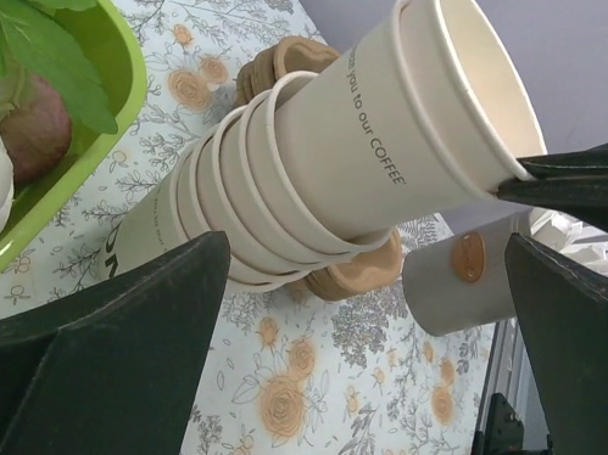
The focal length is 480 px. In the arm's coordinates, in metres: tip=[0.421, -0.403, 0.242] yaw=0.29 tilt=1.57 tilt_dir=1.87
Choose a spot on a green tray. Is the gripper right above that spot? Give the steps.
Green tray: at (106, 39)
Going straight down, the gripper lands at: (70, 384)
Offset right in the picture ≈ -0.079 m (measured in the arm's xy plane; from this camera angle, the point appears right of the landing spot)
Offset up in the picture ≈ 0.159 m
Picture right, in the arm's axes = (cos(yaw), sin(yaw)) = (cos(0.29), sin(0.29)) = (0.958, 0.286)
Picture up, in the arm's axes = (-sin(yaw), cos(yaw)) = (-0.286, 0.958)
Move = offset right * picture right + offset up * picture up = -0.079 * (0.958, 0.286) + 0.159 * (-0.286, 0.958) = (-0.121, 0.130) m
Goal = tip + move = (0.421, -0.403) + (-0.121, 0.130) = (0.300, -0.273) m
Distance to move = sqrt((-0.121)^2 + 0.130^2) = 0.178 m
Lined up (within 0.02 m)? 0.178 >= 0.02, so no
